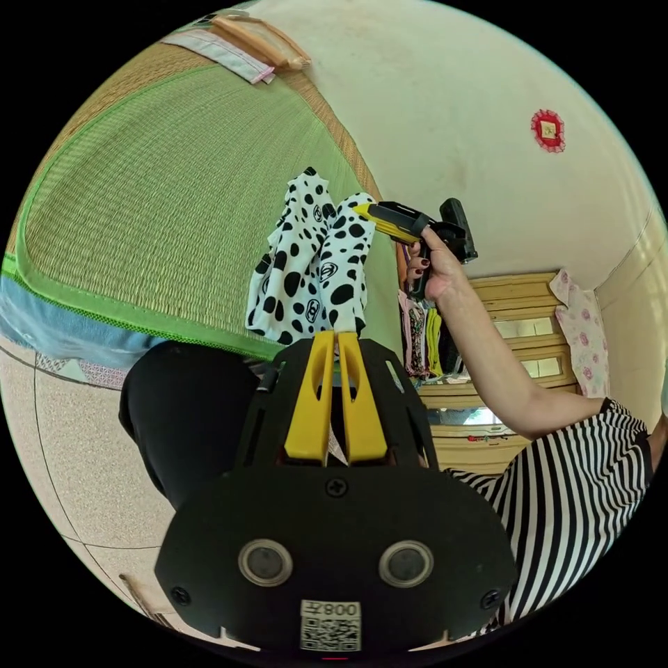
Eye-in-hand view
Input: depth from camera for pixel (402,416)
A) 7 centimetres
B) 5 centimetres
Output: A
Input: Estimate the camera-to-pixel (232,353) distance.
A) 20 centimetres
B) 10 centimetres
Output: A
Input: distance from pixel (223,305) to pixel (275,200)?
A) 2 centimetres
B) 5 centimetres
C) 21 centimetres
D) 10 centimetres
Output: C
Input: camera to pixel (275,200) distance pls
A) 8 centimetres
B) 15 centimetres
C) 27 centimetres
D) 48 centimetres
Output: C
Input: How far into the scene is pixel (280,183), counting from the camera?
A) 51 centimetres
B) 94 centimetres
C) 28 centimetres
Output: C
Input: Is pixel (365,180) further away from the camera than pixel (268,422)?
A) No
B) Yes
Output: B
